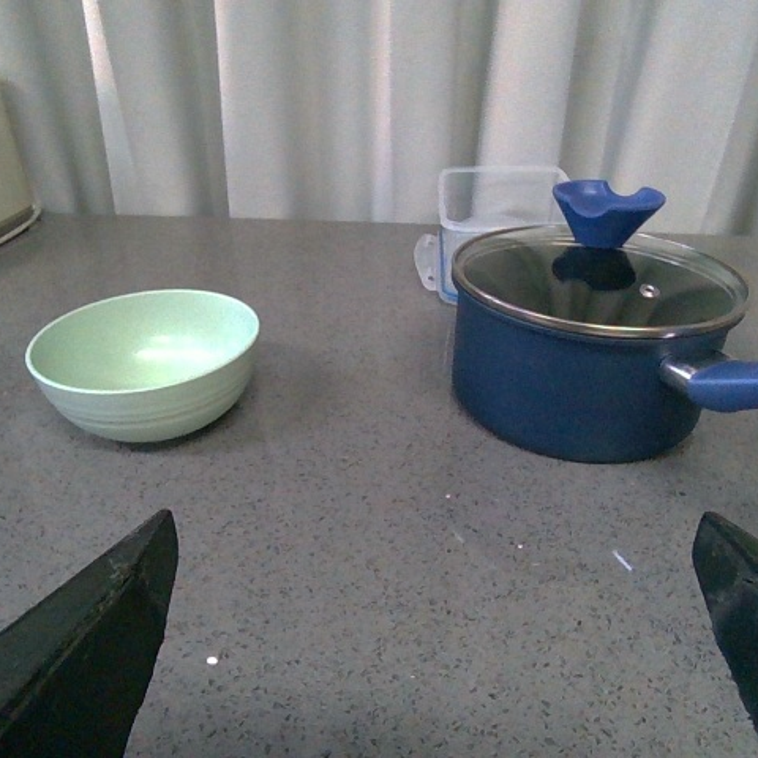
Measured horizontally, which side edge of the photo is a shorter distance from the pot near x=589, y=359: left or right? right
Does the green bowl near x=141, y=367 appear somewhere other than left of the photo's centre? no
